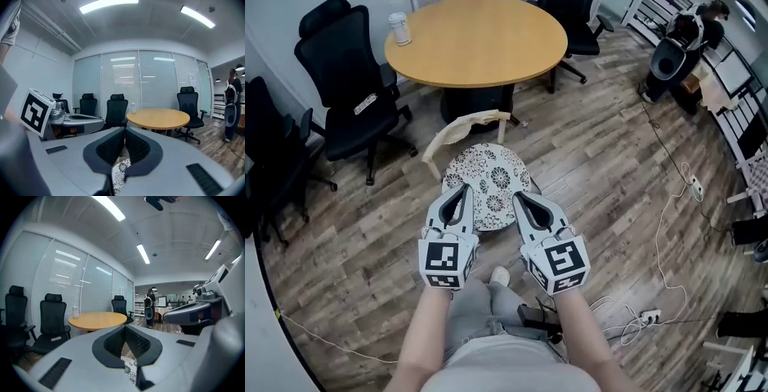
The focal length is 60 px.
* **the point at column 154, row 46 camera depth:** 1.53 m.
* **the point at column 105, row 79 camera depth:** 1.77 m.
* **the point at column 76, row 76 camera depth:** 1.92 m.
